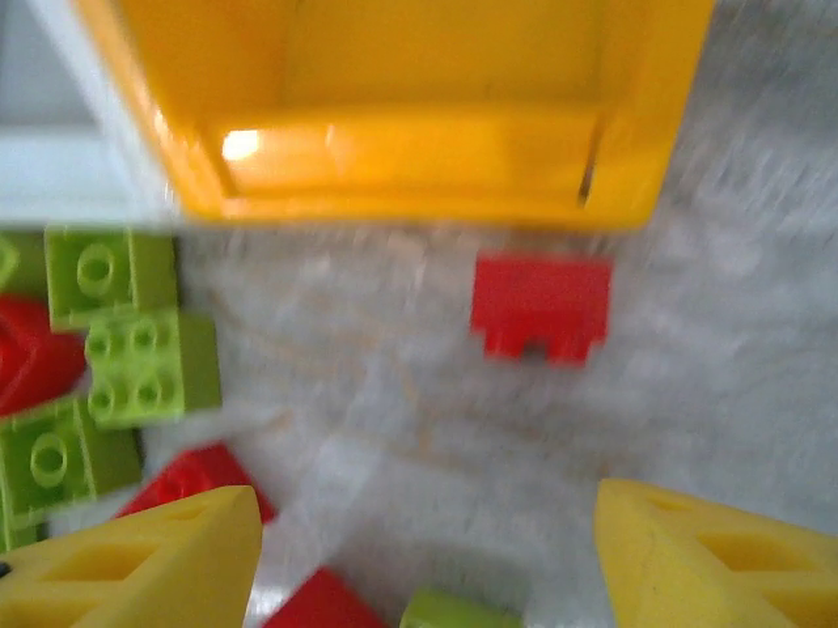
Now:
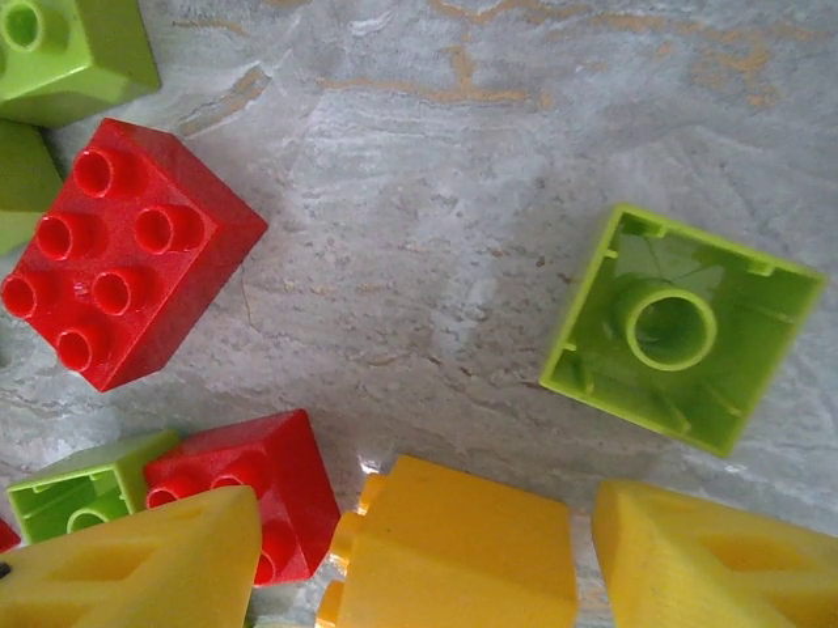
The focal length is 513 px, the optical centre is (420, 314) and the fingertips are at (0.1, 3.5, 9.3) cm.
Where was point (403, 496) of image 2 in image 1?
out of view
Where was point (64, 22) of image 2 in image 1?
[173, 387]
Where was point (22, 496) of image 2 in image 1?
out of view
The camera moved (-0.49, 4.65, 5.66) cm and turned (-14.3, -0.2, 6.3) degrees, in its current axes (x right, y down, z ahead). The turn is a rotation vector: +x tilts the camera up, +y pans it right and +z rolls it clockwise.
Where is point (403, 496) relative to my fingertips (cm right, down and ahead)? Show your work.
In image 1: out of view, so can't triangulate
Estimated depth: about 10.2 cm
Right of the camera = (x - centre x) * depth / focal length = (403 - 420) * 10.2 / 513 = -0.3 cm
Down from the camera = (y - centre y) * depth / focal length = (496 - 314) * 10.2 / 513 = 3.6 cm
From the fingertips = (right, down, depth) - fingertips = (-0.3, 3.6, 10.2) - (0.1, 3.5, 9.3) = (-0.4, 0.1, 0.9) cm
Between the fingers? maybe
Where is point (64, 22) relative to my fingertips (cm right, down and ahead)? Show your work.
In image 1: (173, 387)
Lens distortion: small
Corrected for the turn = (173, 387) rotated by (14.3, 0.2, -6.3) degrees = (180, 285)
Disparity in y = 285 - 22 = 263 px
Pixels from centre = 285 - 314 = -29 px
Depth = (focal length * move down - pixels from centre * move ahead) / disparity = (513 * 4.65 - (-29) * 5.66) / 263 = (2385.45 - (-164.14)) / 263 = 2549.59 / 263 = 9.7 cm
Right of the camera = (x - centre x) * depth / focal length = (64 - 420) * 9.7 / 513 = -6.7 cm
Down from the camera = (y - centre y) * depth / focal length = (22 - 314) * 9.7 / 513 = -5.5 cm
From the fingertips = (right, down, depth) - fingertips = (-6.7, -5.5, 9.7) - (0.1, 3.5, 9.3) = (-6.8, -9.0, 0.4) cm
Between the fingers? no
